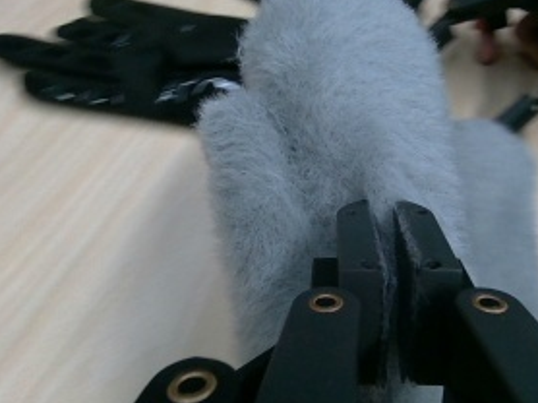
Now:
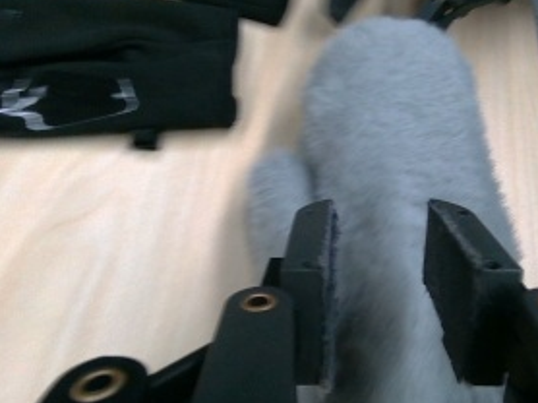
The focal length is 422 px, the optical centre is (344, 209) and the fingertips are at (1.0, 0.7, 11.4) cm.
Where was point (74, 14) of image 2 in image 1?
[234, 32]
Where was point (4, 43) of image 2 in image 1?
[182, 50]
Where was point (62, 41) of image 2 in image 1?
[226, 52]
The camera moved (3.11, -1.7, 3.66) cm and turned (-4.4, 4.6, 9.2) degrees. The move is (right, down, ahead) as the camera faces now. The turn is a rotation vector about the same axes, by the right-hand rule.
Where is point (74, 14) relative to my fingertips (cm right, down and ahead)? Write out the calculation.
In image 1: (234, 32)
Lens distortion: small
With the camera's turn undone = (234, 32) rotated by (4.4, -4.6, -9.2) degrees = (161, 11)
Disparity in x = 161 - 74 = 87 px
Pixels from centre = 161 - 344 = -183 px
Depth = (focal length × move right - pixels from centre × move ahead) / disparity = (422 × 3.11 - (-183) × 3.66) / 87 = (1312.42 - (-669.78)) / 87 = 1982.2 / 87 = 22.8 cm
Right of the camera ≈ -14.8 cm
Down from the camera ≈ -10.7 cm
Offset = (right, down, depth) - fingertips = (-14.8, -10.7, 22.8) - (1.0, 0.7, 11.4) = (-15.8, -11.4, 11.4) cm
Between the fingers? no
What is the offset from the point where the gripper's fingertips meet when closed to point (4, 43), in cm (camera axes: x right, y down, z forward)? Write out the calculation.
In image 1: (182, 50)
Lens distortion: small
With the camera's turn undone = (182, 50) rotated by (4.4, -4.6, -9.2) degrees = (108, 38)
Disparity in x = 108 - 4 = 104 px
Pixels from centre = 108 - 344 = -236 px
Depth = (focal length × move right - pixels from centre × move ahead) / disparity = (422 × 3.11 - (-236) × 3.66) / 104 = (1312.42 - (-863.76)) / 104 = 2176.18 / 104 = 20.9 cm
Right of the camera ≈ -17.1 cm
Down from the camera ≈ -8.3 cm
Offset = (right, down, depth) - fingertips = (-17.1, -8.3, 20.9) - (1.0, 0.7, 11.4) = (-18.1, -9.0, 9.5) cm
Between the fingers? no
